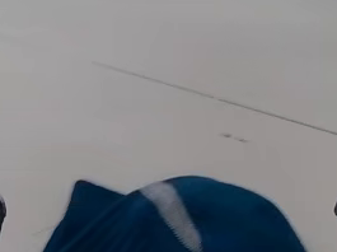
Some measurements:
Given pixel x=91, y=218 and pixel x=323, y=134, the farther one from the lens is pixel x=323, y=134.
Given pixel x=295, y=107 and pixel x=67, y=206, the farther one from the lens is pixel x=295, y=107.
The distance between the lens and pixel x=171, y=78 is 9.6 in.
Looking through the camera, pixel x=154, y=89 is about 9.3 in away.
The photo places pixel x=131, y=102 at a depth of 8.9 in.
